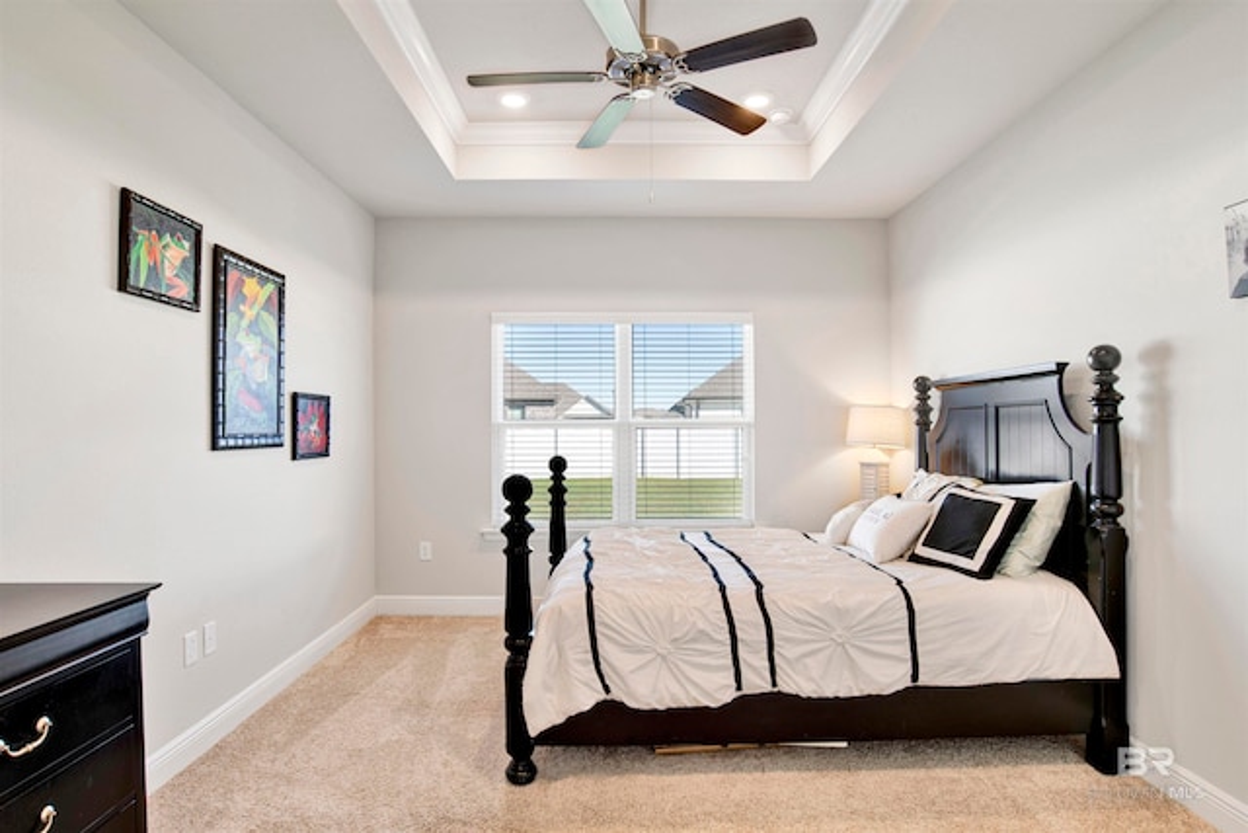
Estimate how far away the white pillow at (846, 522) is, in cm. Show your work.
Edge pixels: (860, 499), (832, 545)
Physical size: about 28.0 cm
Size in pixels = sqrt((860 - 832)^2 + (545 - 499)^2) = 54 px
Focal length: about 640 px
Depth = focal length * physical size / size in pixels = 640 * 28.0 / 54 = 331.9 cm
